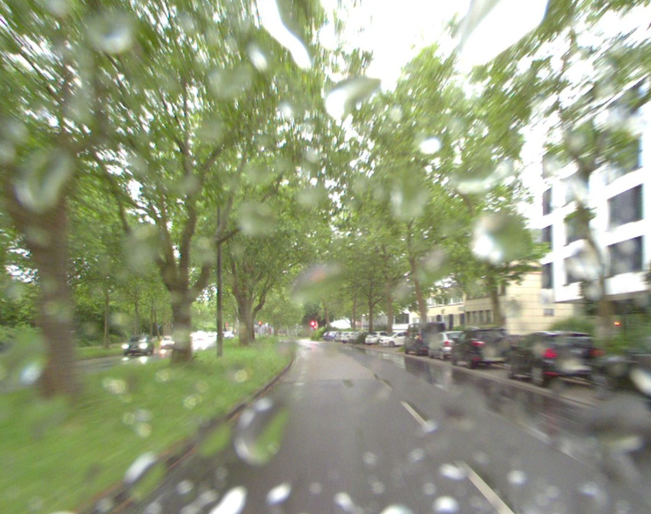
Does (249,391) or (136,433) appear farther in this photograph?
(249,391)

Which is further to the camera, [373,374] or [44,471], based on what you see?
[373,374]

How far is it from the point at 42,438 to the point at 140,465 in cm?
170

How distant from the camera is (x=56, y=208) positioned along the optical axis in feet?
33.5

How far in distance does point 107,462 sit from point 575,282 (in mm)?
42086

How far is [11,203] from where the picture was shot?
32.6 ft

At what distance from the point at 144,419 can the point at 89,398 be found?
179cm

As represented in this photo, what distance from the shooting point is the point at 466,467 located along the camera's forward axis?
238 inches

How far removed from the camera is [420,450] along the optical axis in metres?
7.04

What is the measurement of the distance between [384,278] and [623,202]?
2703 cm

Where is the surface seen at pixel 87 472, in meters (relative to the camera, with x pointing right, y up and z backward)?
(-2.31, -2.09, -5.41)

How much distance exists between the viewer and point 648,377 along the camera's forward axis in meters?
9.70

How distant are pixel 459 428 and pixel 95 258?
3702 centimetres

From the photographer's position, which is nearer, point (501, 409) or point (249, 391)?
point (501, 409)

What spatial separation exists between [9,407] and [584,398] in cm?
1152

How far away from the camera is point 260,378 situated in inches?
654

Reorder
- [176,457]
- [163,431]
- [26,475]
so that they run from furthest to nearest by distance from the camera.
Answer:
1. [163,431]
2. [176,457]
3. [26,475]

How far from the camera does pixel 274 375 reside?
19.0 metres

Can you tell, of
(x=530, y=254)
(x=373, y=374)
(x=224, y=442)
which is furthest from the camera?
(x=530, y=254)

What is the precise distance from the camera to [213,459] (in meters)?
6.78

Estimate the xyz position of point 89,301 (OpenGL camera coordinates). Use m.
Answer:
(-25.74, -5.12, -63.14)

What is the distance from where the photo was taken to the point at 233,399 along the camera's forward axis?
11.7 meters

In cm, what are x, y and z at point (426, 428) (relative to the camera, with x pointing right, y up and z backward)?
(161, -270, -865)
